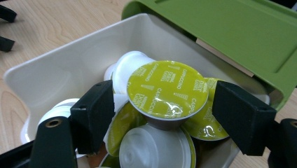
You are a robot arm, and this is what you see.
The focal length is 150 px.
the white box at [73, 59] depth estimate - 13.2 centimetres.
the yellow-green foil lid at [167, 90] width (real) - 4.7 centimetres.
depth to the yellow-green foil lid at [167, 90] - 9.7 centimetres.
